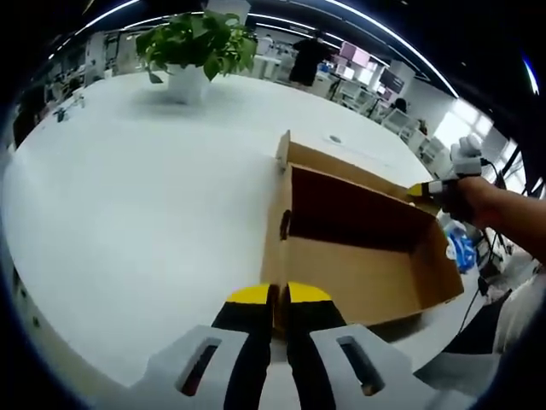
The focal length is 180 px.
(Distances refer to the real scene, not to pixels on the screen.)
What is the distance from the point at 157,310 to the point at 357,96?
5.55 metres

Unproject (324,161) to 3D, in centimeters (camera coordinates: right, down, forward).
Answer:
(8.3, -7.6, 31.8)

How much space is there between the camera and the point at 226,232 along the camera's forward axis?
215 mm

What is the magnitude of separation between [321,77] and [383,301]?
3.19 m

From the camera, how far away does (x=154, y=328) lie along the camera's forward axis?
4.48 inches

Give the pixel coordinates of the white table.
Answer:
(128, 197)

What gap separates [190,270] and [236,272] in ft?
0.17

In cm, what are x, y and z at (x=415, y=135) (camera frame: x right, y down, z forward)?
(304.5, -151.8, 295.0)

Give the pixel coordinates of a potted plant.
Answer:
[197, 42]

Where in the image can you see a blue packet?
[460,248]

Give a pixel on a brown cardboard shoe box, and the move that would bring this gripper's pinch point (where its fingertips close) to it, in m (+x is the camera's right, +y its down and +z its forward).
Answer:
(359, 273), offset (0.112, 0.046, 0.091)

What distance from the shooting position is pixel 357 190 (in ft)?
0.68

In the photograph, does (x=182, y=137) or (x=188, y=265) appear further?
(x=182, y=137)

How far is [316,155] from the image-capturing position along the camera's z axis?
0.32 meters

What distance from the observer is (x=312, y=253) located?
21.9 centimetres

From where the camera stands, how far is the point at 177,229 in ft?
0.64

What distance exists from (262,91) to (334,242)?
69.2cm

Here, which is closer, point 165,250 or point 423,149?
point 165,250

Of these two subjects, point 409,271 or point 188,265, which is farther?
point 409,271

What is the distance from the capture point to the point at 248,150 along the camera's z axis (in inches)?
13.34

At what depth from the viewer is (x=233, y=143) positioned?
0.34 meters
